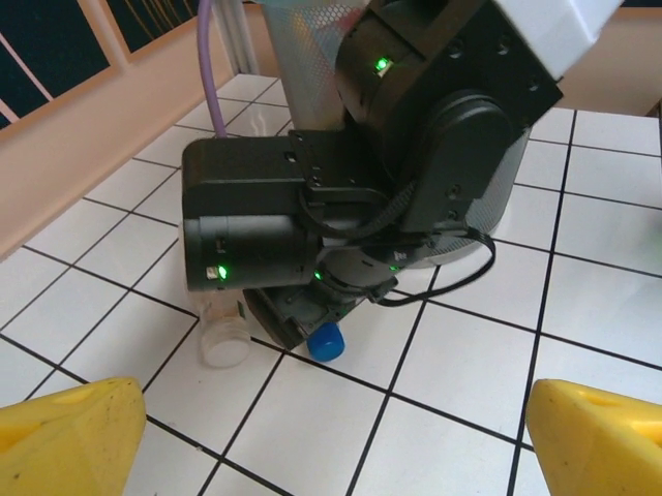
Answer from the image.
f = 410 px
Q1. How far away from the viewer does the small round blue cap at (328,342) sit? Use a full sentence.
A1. In this image, the depth of the small round blue cap at (328,342) is roughly 331 millimetres.

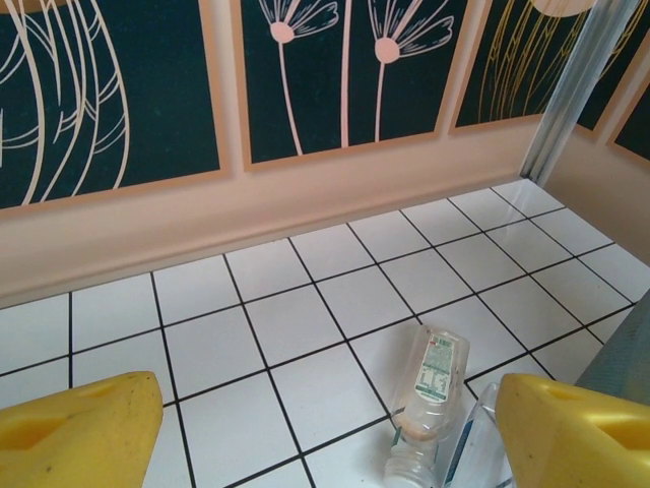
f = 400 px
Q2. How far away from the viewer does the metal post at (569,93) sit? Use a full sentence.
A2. In this image, the depth of the metal post at (569,93) is roughly 701 millimetres.

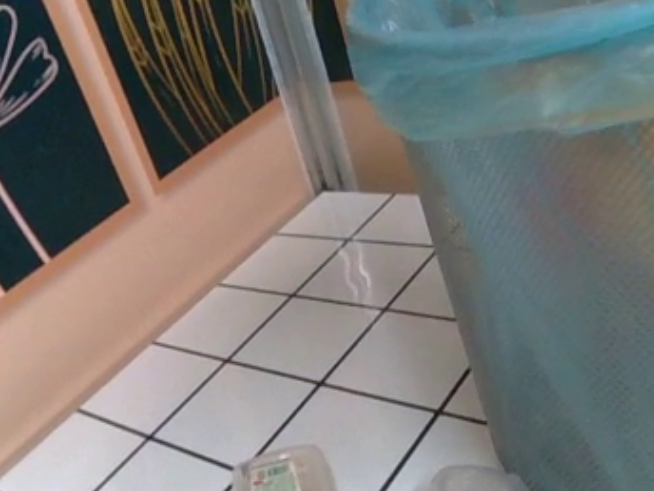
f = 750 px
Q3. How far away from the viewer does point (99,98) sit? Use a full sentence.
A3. In this image, the depth of point (99,98) is roughly 681 millimetres.

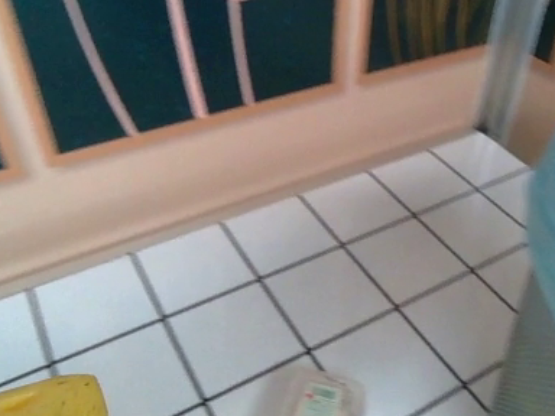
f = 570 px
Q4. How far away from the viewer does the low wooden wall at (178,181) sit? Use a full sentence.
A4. In this image, the depth of the low wooden wall at (178,181) is roughly 647 millimetres.

